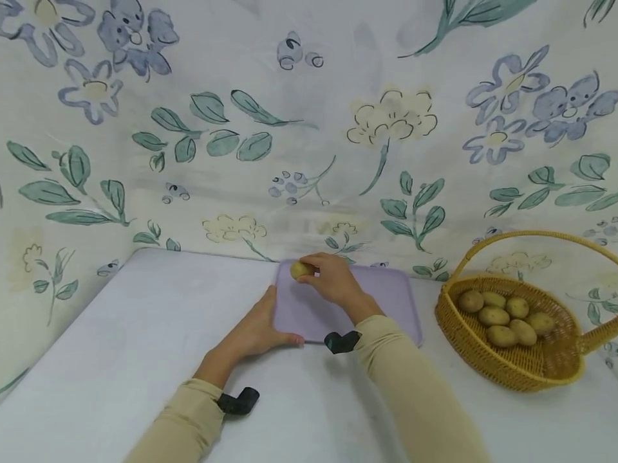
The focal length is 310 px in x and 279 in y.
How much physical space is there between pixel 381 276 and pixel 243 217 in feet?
1.171

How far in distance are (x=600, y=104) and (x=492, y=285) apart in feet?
1.324

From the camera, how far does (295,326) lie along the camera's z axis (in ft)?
1.884

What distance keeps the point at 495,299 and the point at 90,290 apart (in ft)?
2.601

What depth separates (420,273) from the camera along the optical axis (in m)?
0.698

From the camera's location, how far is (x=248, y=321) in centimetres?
51.5

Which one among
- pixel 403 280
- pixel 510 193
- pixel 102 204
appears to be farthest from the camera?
pixel 403 280

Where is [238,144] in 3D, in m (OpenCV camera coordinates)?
(-0.112, -0.155, 0.504)

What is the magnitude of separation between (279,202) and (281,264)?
18.4cm

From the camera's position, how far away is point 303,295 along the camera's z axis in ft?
2.076

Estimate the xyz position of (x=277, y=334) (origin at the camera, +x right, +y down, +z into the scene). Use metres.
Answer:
(-0.052, 0.191, 0.517)

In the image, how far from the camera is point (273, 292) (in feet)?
1.958

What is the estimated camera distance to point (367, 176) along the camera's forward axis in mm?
523

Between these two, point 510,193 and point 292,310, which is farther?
point 292,310

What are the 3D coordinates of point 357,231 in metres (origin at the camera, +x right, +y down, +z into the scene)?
(0.099, -0.001, 0.620)

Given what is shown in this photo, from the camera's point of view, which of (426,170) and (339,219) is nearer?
(426,170)

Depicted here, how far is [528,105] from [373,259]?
41.9 cm

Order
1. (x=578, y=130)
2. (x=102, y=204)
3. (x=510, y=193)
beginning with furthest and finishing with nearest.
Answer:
(x=102, y=204), (x=510, y=193), (x=578, y=130)

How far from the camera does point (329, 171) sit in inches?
20.70

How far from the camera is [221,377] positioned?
1.443ft

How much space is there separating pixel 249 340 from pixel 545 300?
59.1cm

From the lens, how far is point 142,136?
1.744ft

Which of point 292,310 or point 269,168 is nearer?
point 269,168
